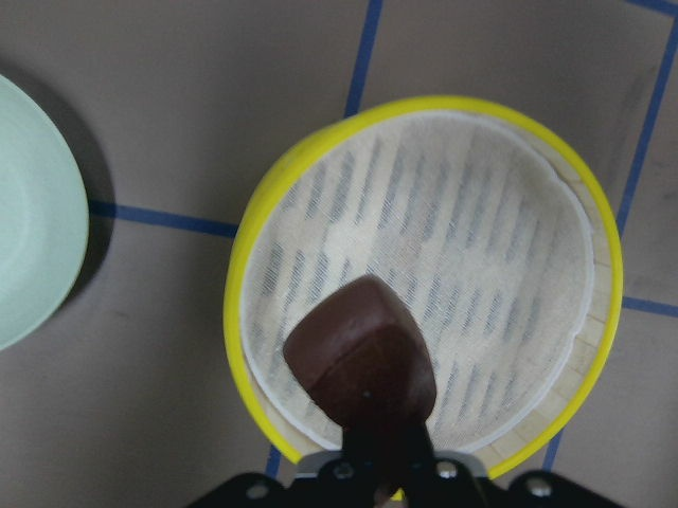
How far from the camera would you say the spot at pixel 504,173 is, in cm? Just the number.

28.5

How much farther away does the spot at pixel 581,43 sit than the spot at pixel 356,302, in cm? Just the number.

24.0

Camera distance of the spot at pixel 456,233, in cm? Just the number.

29.3

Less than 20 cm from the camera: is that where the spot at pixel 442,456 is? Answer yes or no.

Yes

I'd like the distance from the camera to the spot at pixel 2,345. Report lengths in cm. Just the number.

31.7

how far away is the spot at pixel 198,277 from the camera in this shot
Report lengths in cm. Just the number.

35.7

